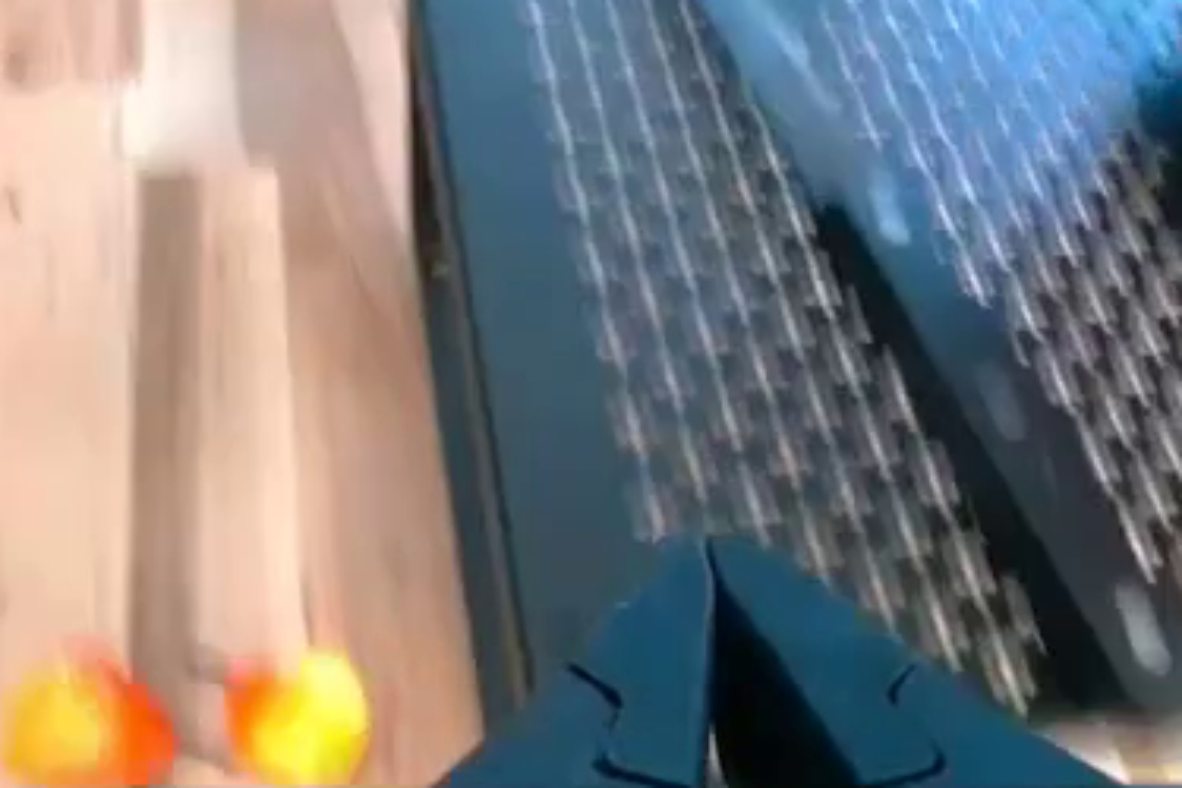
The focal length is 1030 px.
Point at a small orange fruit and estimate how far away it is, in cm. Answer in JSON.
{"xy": [297, 710], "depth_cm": 23.7}
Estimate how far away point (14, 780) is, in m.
0.241
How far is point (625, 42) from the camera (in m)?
0.208
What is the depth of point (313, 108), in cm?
36.1
